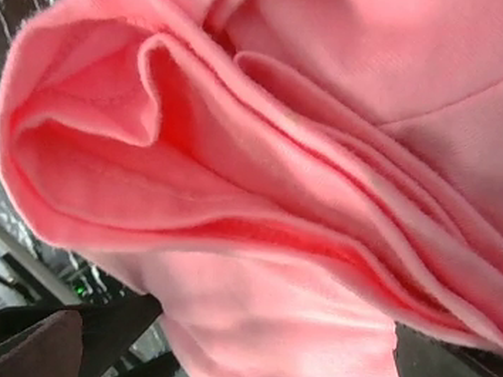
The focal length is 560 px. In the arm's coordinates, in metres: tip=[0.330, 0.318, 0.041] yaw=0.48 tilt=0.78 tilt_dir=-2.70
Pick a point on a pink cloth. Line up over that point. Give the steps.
Pink cloth: at (324, 120)
Spot straight below the gripper: (284, 278)
Gap right in the picture ≈ 0.009 m
Gap up in the picture ≈ 0.061 m
Picture right, in the arm's axes = (cos(yaw), sin(yaw)) = (cos(0.48), sin(0.48)) = (0.887, 0.462)
Picture up, in the arm's axes = (-sin(yaw), cos(yaw)) = (-0.462, 0.887)
Move = gap right · picture right + gap up · picture up = 0.009 · (0.887, 0.462) + 0.061 · (-0.462, 0.887) = (-0.020, 0.058) m
New position = tip + move = (0.330, 0.318) + (-0.020, 0.058) = (0.310, 0.376) m
Length of the move = √((-0.020)² + 0.058²) = 0.061 m
Lined up already (within 0.02 m)? 0.061 ≥ 0.02, so no
